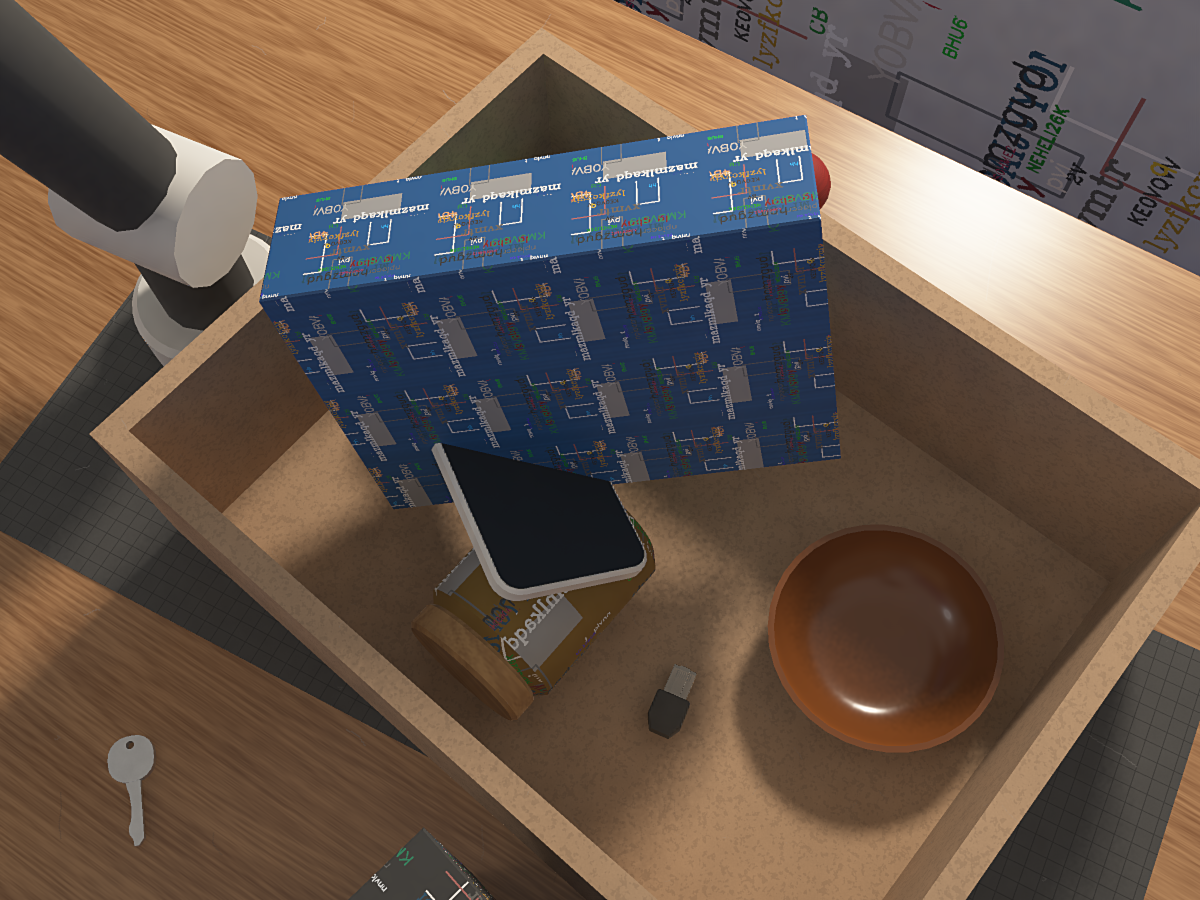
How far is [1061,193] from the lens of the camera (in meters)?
1.016

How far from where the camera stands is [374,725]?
615 mm

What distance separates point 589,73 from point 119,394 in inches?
12.29

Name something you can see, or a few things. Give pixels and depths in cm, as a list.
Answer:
- key (133, 775): 60.4 cm
- box (570, 310): 47.9 cm

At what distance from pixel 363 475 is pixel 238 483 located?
0.211 ft

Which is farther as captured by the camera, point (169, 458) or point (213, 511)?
point (169, 458)

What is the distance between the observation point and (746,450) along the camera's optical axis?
55.7 centimetres

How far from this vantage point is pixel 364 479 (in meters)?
0.666

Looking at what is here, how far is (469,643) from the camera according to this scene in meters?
0.556

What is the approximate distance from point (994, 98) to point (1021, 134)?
38 millimetres

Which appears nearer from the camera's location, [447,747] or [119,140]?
[447,747]

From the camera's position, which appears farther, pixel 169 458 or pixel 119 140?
pixel 169 458

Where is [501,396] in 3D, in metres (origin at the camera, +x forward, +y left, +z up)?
(0.524, 0.041, 0.022)

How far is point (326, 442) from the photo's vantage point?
0.675m

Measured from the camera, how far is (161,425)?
0.567 meters

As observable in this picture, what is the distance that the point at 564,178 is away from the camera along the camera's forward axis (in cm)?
47.7

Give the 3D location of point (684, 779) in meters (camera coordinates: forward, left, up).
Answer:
(0.598, -0.040, -0.158)

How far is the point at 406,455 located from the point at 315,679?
14.1 cm
